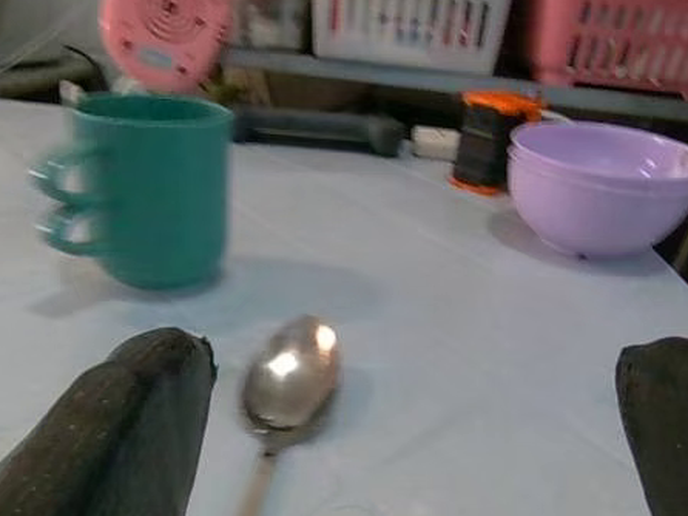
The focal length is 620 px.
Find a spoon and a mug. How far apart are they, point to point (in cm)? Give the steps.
Spoon: at (295, 374), depth: about 24.8 cm
Mug: at (172, 230), depth: about 31.5 cm
Gap across the image: about 9.9 cm
Depth gap = 31.5 - 24.8 = 6.7 cm
Total distance = sqrt(gap across the image^2 + depth gap^2) = sqrt(9.9^2 + 6.7^2) = 12.0 cm
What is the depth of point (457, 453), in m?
0.244
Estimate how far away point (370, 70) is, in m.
0.699
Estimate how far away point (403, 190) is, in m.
0.562
